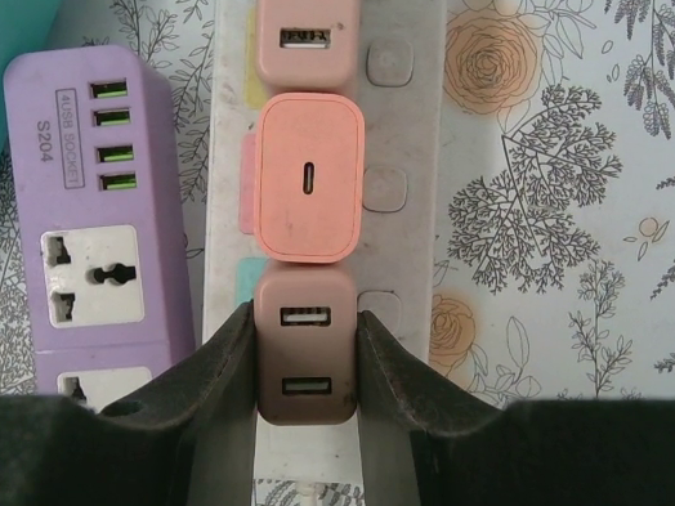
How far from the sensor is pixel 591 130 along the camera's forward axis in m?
0.201

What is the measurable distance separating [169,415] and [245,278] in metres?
0.102

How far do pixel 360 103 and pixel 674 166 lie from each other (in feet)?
0.429

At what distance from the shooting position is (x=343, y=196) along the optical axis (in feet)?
0.409

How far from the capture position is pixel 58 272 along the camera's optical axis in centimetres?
17.0

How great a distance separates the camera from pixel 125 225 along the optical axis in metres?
0.170

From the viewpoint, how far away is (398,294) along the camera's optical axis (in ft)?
0.559

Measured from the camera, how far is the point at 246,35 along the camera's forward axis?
0.166 meters

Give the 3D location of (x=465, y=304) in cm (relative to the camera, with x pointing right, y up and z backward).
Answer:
(5.1, -2.1, -20.4)

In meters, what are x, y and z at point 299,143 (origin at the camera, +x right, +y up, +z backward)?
(-0.009, 0.027, -0.124)

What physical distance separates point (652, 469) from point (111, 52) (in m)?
0.184

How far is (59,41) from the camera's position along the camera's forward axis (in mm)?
196

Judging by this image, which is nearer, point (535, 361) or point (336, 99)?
point (336, 99)

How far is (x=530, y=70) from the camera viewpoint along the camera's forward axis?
200mm

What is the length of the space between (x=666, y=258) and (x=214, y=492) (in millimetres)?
203

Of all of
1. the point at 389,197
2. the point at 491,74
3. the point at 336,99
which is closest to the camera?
the point at 336,99

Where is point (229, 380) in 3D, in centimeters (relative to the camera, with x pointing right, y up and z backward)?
(-2.0, -2.3, -9.2)

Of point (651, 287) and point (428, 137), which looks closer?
point (428, 137)

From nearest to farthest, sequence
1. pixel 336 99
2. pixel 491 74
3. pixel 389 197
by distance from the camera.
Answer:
1. pixel 336 99
2. pixel 389 197
3. pixel 491 74

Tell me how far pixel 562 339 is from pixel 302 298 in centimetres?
12.9

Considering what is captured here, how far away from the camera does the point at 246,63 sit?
6.57 inches

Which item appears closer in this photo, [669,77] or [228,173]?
[228,173]

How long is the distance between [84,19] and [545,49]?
7.17 inches
